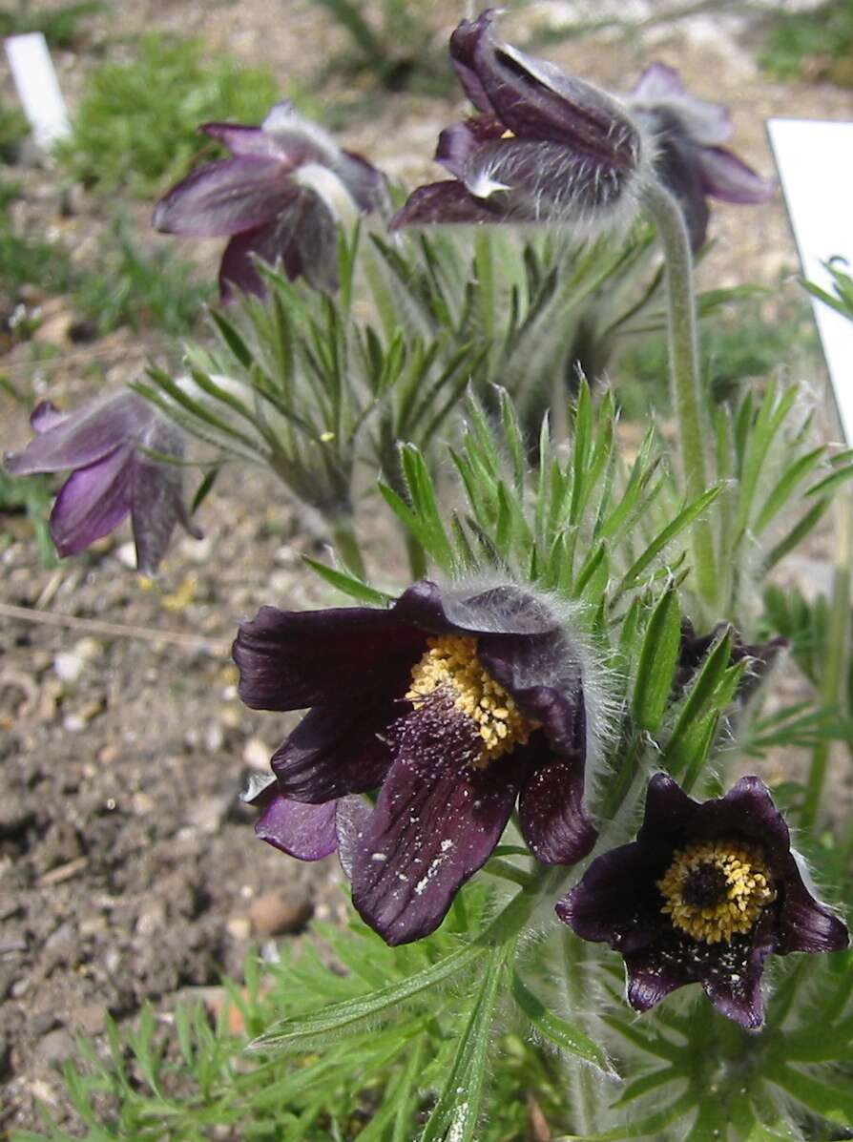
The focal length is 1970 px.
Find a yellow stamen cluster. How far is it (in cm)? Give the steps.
Pixel: (469, 695)
Opposite edges: (427, 639), (516, 745)
Span in the image = √((516 - 427)² + (745 - 639)²) = 138 px
Real span ≈ 1.7 cm
Distance = focal length × real span / span in the image = 1970 × 1.7 / 138 = 24.3 cm
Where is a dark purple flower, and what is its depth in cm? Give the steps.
Pixel: (423, 740)
Opposite edges: (241, 695), (580, 781)
Span in the image = √((580 - 241)² + (781 - 695)²) = 350 px
Real span ≈ 4.2 cm
Distance = focal length × real span / span in the image = 1970 × 4.2 / 350 = 23.6 cm
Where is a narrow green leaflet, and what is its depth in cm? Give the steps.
Pixel: (657, 662)
Opposite edges: (645, 729), (671, 587)
Span in the image = √((671 - 645)² + (729 - 587)²) = 144 px
Real span ≈ 1.8 cm
Distance = focal length × real span / span in the image = 1970 × 1.8 / 144 = 24.6 cm
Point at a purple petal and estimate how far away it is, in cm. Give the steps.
Pixel: (427, 840)
Opposite edges: (372, 926), (507, 757)
Span in the image = √((507 - 372)² + (926 - 757)²) = 216 px
Real span ≈ 2.6 cm
Distance = focal length × real span / span in the image = 1970 × 2.6 / 216 = 23.7 cm
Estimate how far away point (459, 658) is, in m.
0.240
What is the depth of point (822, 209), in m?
0.360
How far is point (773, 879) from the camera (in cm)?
24.5
